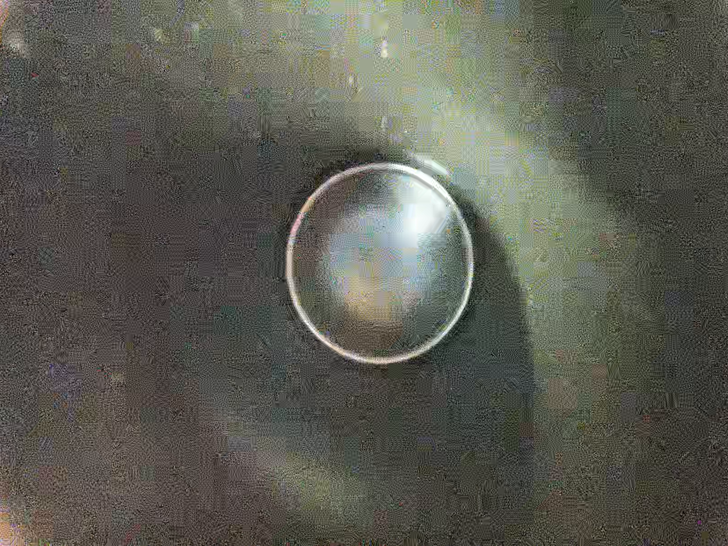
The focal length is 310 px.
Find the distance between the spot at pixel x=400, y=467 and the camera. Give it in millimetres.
roughly 92 millimetres
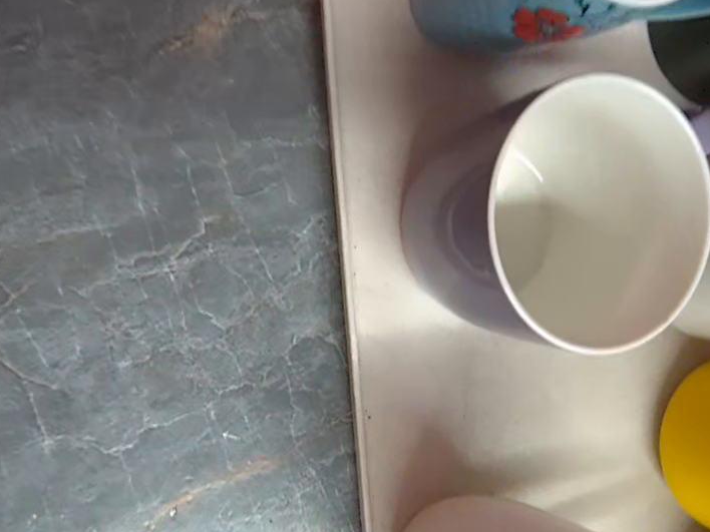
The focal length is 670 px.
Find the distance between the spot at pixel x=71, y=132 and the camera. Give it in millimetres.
roughly 256 millimetres
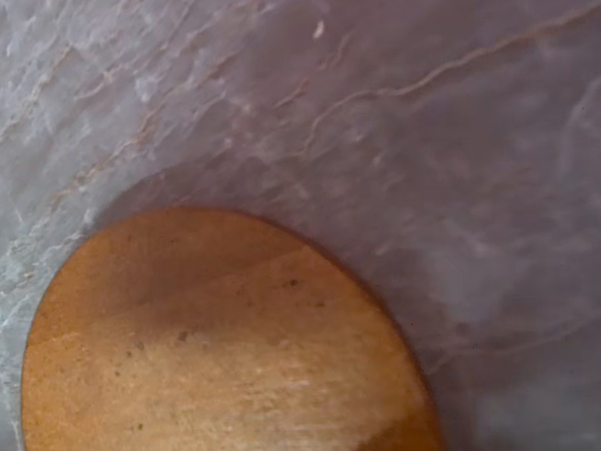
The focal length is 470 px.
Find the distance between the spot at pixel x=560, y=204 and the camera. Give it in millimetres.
roughly 105 millimetres
